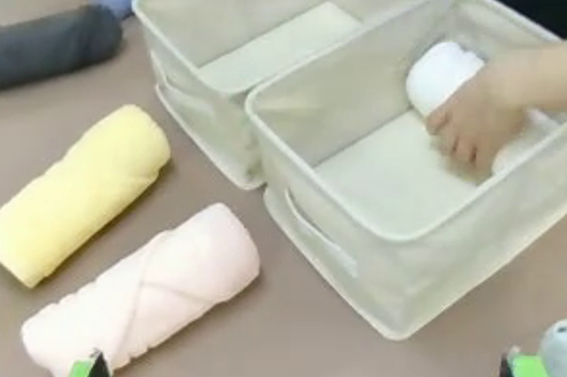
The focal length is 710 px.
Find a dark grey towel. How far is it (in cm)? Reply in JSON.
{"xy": [29, 51], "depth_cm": 85.1}
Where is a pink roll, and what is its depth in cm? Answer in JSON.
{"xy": [194, 267], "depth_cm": 60.1}
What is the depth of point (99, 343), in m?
0.569
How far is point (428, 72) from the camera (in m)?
0.719
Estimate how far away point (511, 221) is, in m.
0.592
